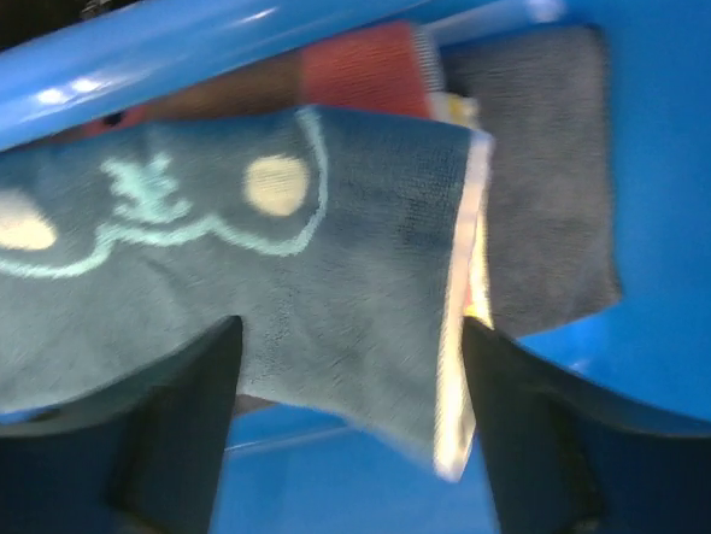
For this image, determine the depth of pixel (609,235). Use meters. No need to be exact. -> 0.25 m or so.
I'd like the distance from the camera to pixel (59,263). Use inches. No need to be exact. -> That's 8 in.
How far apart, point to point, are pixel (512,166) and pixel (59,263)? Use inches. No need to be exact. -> My estimate is 8 in.
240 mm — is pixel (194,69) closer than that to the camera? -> Yes.
